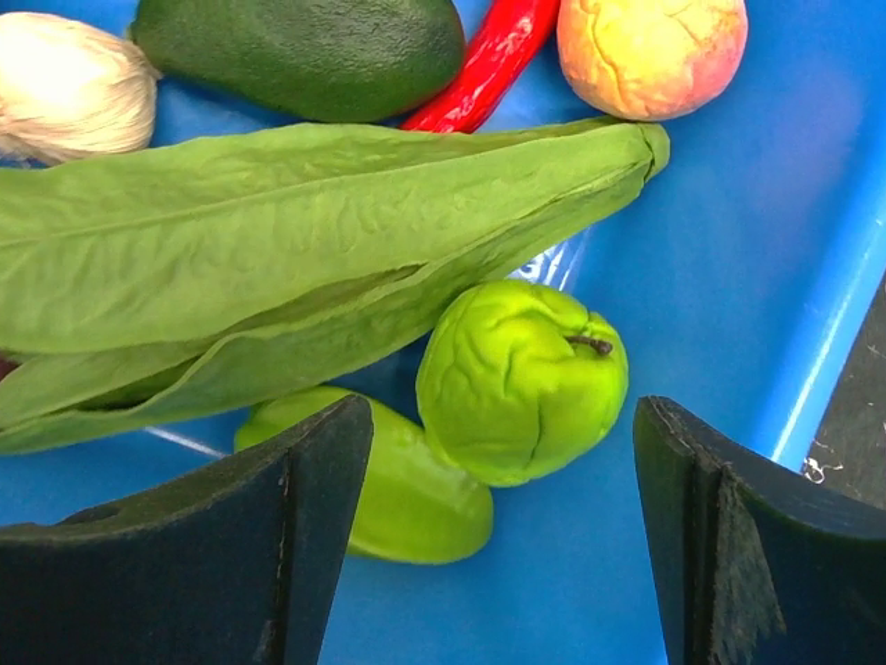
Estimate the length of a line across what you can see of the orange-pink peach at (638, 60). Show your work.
True size ≈ 6.3 cm
Endpoints: (561, 60), (739, 60)
Size in pixels = 739 − 561 = 178 px
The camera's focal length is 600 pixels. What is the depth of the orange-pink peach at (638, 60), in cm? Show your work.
Distance = focal length × true size ÷ size in pixels = 600 × 6.3 ÷ 178 = 21.2 cm
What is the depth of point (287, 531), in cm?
9.6
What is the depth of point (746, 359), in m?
0.169
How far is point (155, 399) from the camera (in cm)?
17.2
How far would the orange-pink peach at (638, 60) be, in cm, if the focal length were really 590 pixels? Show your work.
Distance = focal length × true size ÷ size in pixels = 590 × 6.3 ÷ 178 = 20.9 cm
